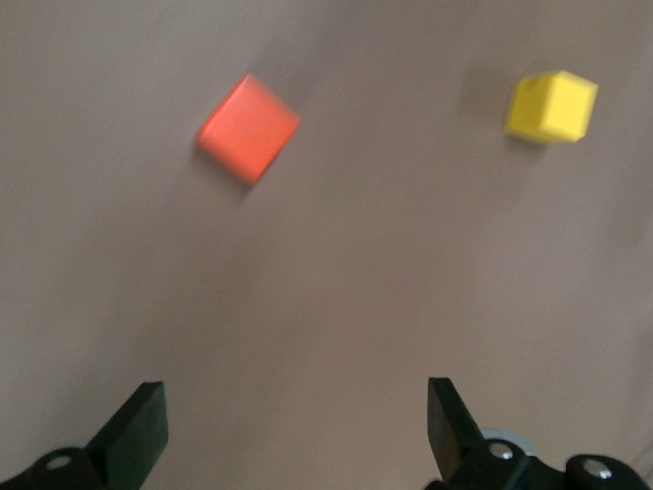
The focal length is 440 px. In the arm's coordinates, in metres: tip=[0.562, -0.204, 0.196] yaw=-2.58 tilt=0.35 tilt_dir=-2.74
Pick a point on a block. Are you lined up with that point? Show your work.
Block: at (251, 126)
Where the gripper would land: (228, 264)
Error right in the picture ≈ 0.015 m
Error up in the picture ≈ 0.107 m
Picture right, in the arm's axes = (cos(yaw), sin(yaw)) = (cos(-2.58), sin(-2.58)) = (-0.846, -0.533)
Picture up, in the arm's axes = (-sin(yaw), cos(yaw)) = (0.533, -0.846)
Move = error right × picture right + error up × picture up = 0.015 × (-0.846, -0.533) + 0.107 × (0.533, -0.846) = (0.044, -0.099) m
New position = tip + move = (0.562, -0.204) + (0.044, -0.099) = (0.606, -0.303) m
Distance to move = √(0.044² + (-0.099)²) = 0.108 m
Lined up (within 0.02 m)? 0.108 ≥ 0.02, so no
